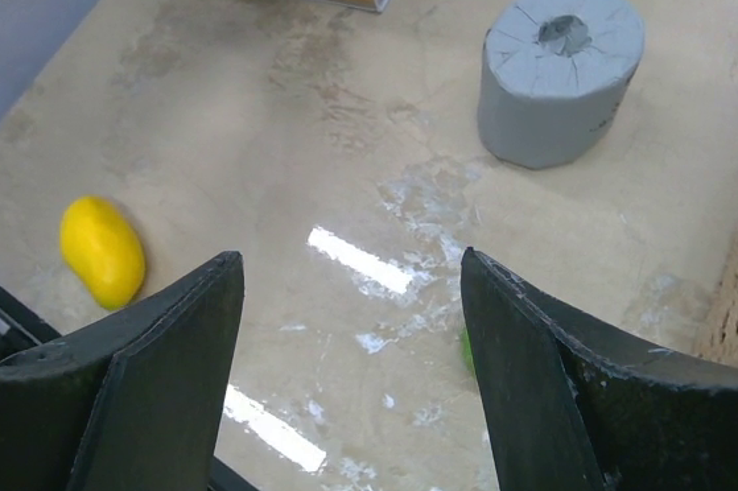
[request] If you cropped inward from the left edge of this photo, which would be cut off first, the yellow fruit at column 99, row 244 or the grey roll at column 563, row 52? Return JSON.
[reply] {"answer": "the yellow fruit"}
[request] If you covered the half of the photo that doesn't show the yellow fruit at column 99, row 244, which half would stay visible, right or left? Return JSON.
[reply] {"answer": "left"}
[request] If you crop this photo a little at a time from the bottom edge, which of the yellow fruit at column 99, row 244 or the grey roll gets cut off first? Return JSON.
[reply] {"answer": "the yellow fruit"}
